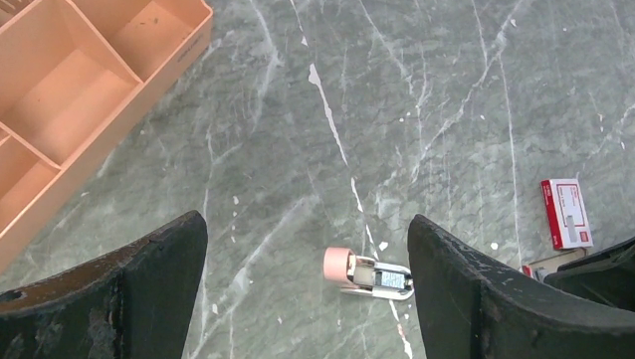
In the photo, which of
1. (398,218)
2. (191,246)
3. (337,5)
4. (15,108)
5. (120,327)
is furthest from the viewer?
(337,5)

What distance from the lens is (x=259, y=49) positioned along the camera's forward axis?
385mm

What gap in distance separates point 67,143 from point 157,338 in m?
0.238

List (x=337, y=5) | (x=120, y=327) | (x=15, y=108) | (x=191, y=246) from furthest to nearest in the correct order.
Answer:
1. (x=337, y=5)
2. (x=15, y=108)
3. (x=191, y=246)
4. (x=120, y=327)

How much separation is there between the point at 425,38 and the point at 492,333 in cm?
41.4

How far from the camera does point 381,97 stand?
40.7 cm

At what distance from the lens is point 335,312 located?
340 millimetres

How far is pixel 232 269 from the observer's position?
32.7 centimetres

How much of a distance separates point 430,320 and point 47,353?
0.089 meters

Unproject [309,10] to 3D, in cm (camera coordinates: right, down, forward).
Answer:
(-0.8, -16.3, 41.0)

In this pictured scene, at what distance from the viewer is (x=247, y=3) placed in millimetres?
394

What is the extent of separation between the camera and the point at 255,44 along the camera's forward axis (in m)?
0.385

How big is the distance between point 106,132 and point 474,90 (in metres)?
0.346

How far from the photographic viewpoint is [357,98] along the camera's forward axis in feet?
1.308

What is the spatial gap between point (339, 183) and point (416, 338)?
14.2cm

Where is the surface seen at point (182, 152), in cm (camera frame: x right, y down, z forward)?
(-10.6, -2.1, 34.0)

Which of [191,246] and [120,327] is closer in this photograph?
[120,327]

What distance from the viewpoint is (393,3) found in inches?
17.44

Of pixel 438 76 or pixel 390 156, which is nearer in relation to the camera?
pixel 390 156

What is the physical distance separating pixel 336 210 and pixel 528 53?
0.303m

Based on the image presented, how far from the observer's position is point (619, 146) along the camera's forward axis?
478 mm

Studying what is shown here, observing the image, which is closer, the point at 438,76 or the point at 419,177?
the point at 419,177

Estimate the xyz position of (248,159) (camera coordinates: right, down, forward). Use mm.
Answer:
(-57, -16, 353)
